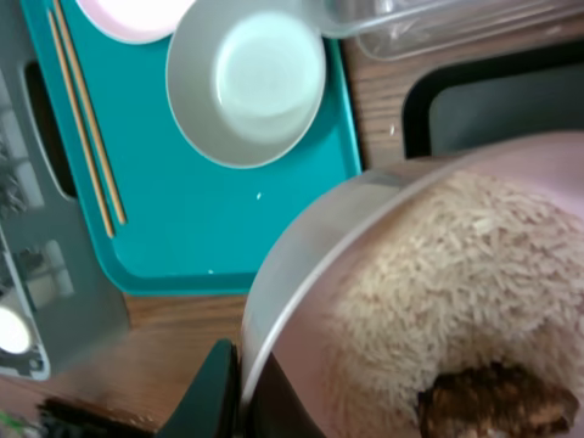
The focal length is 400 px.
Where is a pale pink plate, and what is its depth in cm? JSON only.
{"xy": [136, 22], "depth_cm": 33.5}
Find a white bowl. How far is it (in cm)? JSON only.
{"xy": [247, 65], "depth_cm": 29.9}
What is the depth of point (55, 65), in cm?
40.3
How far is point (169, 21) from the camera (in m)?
0.321
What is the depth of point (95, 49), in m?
0.379
